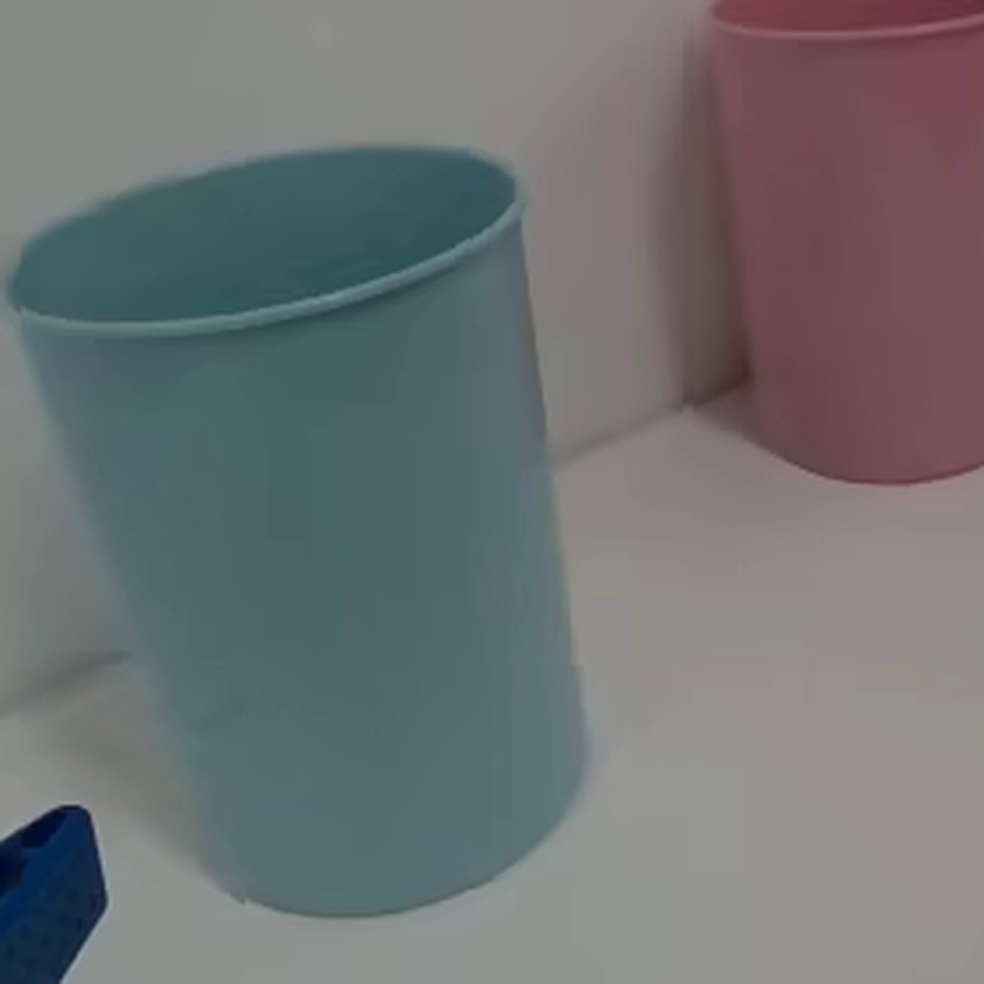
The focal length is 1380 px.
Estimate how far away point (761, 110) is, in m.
0.619
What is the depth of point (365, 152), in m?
0.497
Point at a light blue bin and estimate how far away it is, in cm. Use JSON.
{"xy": [316, 530], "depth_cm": 39.5}
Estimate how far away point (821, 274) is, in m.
0.643
